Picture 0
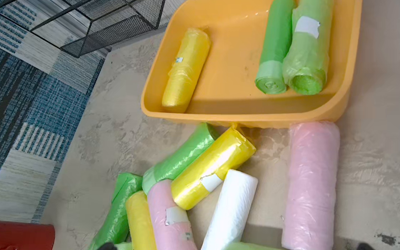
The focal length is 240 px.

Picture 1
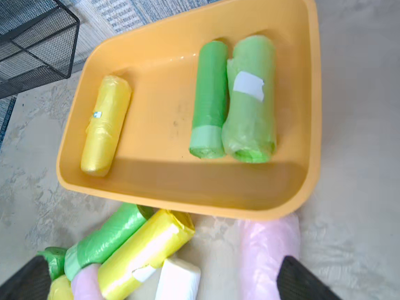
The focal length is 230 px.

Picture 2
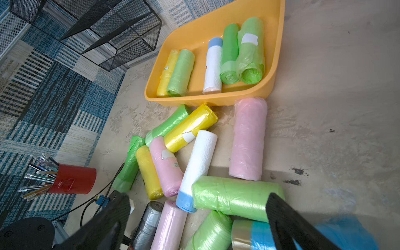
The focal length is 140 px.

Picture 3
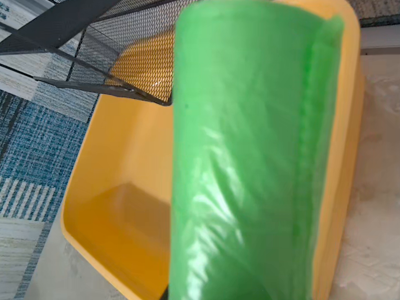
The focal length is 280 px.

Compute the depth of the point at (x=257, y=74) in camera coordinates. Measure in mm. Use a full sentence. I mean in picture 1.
Seen from the camera, the point at (x=257, y=74) lies at a depth of 280 millimetres.

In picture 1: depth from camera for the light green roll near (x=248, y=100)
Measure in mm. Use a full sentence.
Looking through the camera, the light green roll near (x=248, y=100) is about 269 millimetres away.

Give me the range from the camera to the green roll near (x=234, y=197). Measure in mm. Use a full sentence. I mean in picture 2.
The distance from the camera to the green roll near (x=234, y=197) is 212 millimetres.

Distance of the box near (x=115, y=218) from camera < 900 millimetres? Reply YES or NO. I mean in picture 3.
YES

